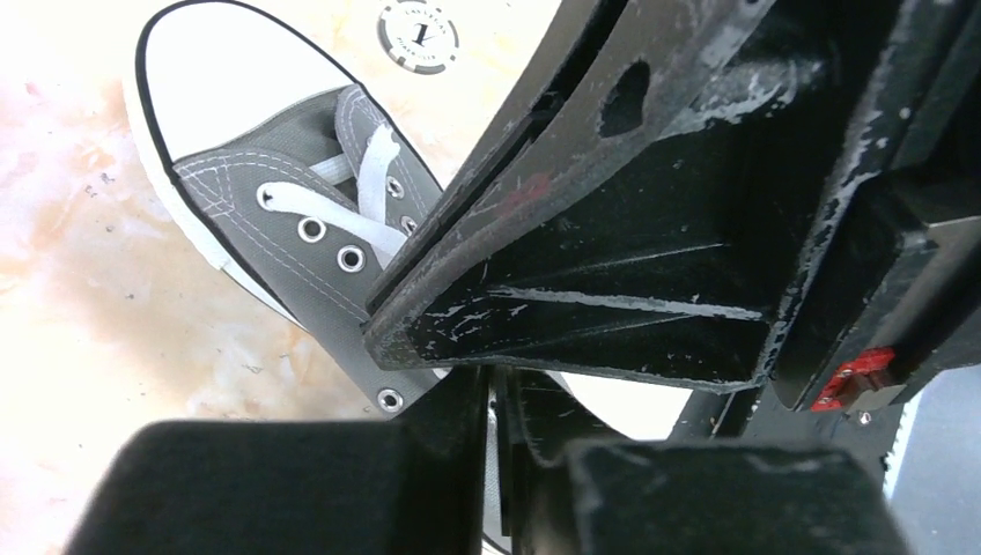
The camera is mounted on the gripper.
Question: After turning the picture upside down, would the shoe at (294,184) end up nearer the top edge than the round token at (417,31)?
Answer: yes

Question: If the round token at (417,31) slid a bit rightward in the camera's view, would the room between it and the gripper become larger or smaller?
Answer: smaller

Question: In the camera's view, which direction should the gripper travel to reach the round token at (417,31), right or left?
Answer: left

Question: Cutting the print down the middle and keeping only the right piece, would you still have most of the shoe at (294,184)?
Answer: no

